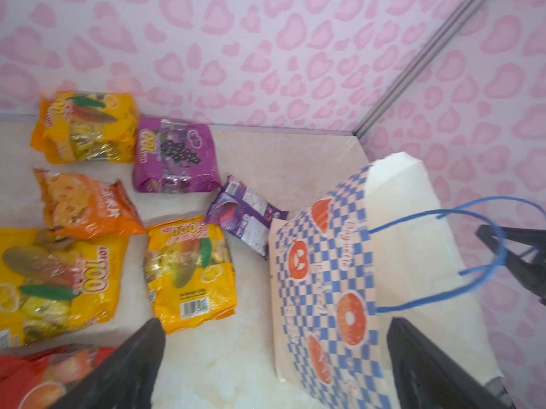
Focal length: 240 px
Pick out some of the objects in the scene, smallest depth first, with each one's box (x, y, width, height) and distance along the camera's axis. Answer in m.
checkered paper bag: [269, 153, 232, 255], 0.287 m
yellow mango snack packet: [34, 169, 112, 70], 0.350 m
yellow mango snack packet: [144, 216, 93, 119], 0.403 m
yellow mango snack packet: [31, 91, 108, 73], 0.429 m
small dark purple packet: [132, 116, 89, 77], 0.471 m
small dark purple packet: [205, 175, 83, 84], 0.493 m

